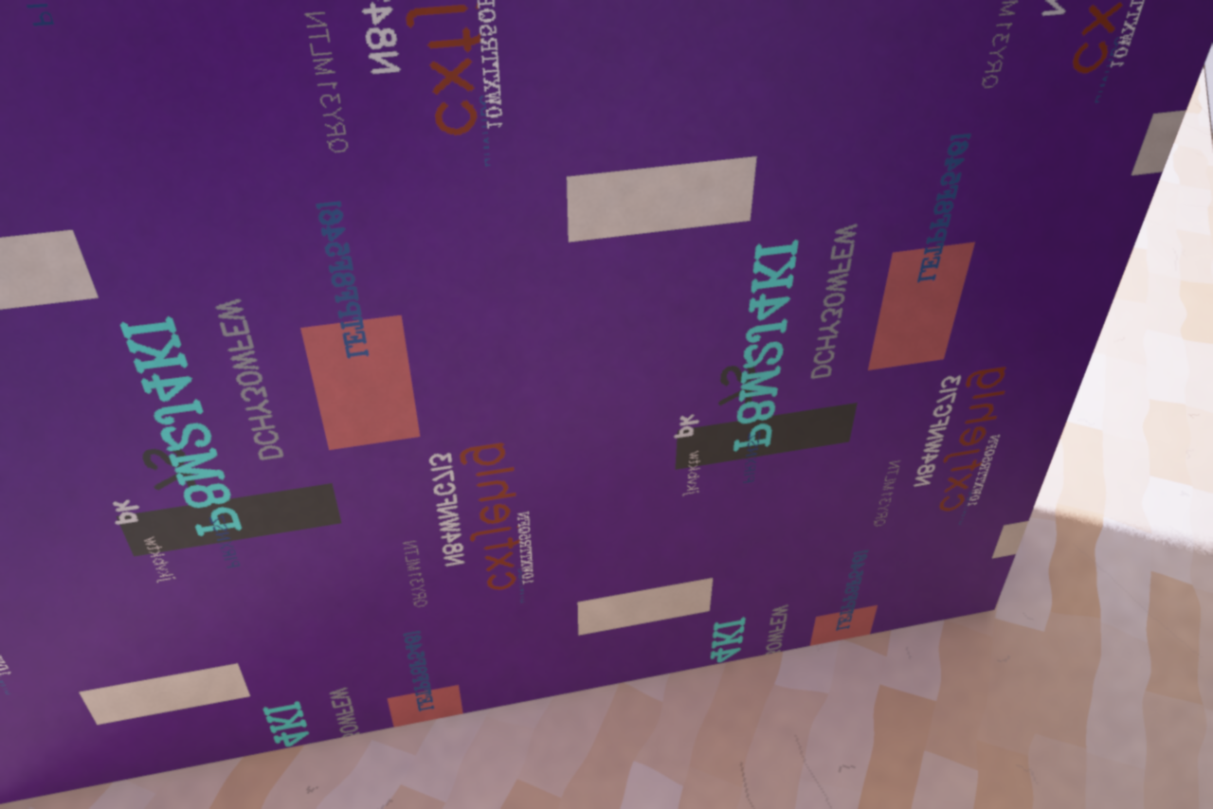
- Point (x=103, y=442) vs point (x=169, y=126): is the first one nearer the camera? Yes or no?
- no
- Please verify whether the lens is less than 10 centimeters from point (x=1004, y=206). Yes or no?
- no
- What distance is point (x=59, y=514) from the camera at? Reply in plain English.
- Looking through the camera, point (x=59, y=514) is about 21.1 centimeters away.
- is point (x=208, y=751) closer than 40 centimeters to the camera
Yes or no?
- yes
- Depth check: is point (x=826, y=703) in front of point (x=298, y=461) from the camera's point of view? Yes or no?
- no
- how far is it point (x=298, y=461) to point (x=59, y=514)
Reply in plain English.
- Measured in 3D, the distance from point (x=298, y=461) to point (x=59, y=514) is 4.9 centimeters.
